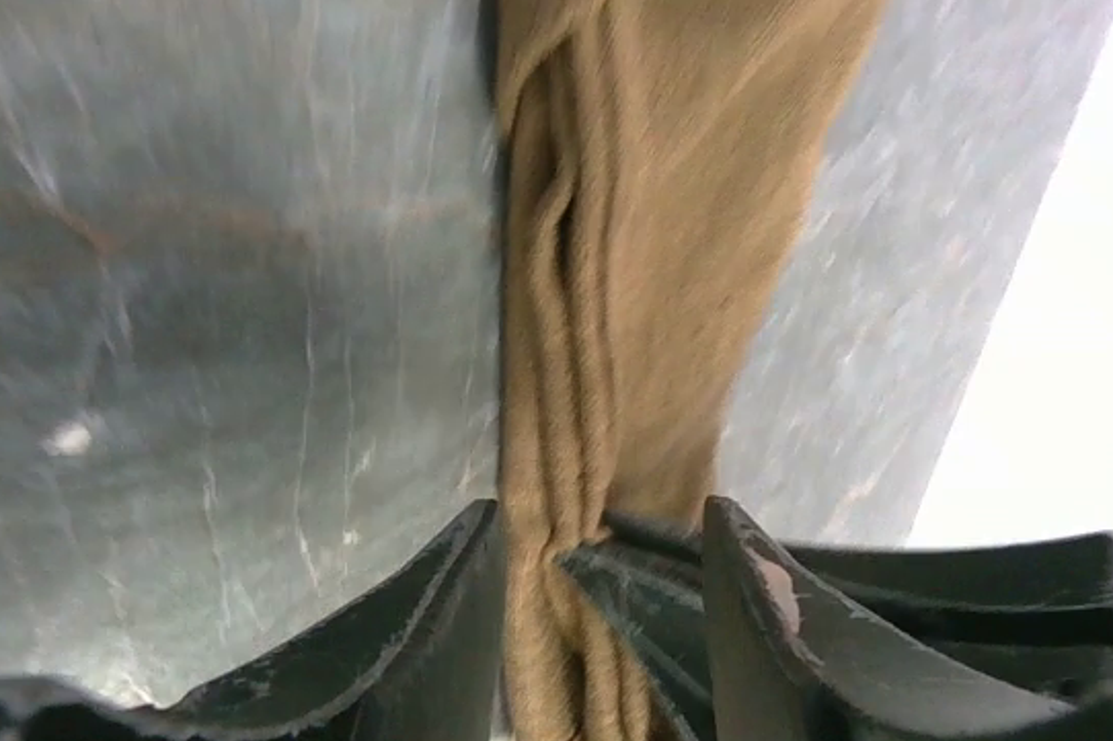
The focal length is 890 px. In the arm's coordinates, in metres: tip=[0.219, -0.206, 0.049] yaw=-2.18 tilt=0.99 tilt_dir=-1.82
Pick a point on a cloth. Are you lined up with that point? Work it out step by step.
Cloth: at (684, 21)
Going straight down, the gripper lands at: (422, 440)
Offset right in the picture ≈ 0.048 m
Offset up in the picture ≈ 0.070 m
Picture right, in the arm's axes = (cos(yaw), sin(yaw)) = (cos(-2.18), sin(-2.18)) = (-0.572, -0.820)
Picture up, in the arm's axes = (-sin(yaw), cos(yaw)) = (0.820, -0.572)
Move = offset right · picture right + offset up · picture up = 0.048 · (-0.572, -0.820) + 0.070 · (0.820, -0.572) = (0.030, -0.079) m
Goal = tip + move = (0.219, -0.206) + (0.030, -0.079) = (0.249, -0.285) m
Length of the move = √(0.030² + (-0.079)²) = 0.085 m
Lined up (within 0.02 m)? 0.085 ≥ 0.02, so no
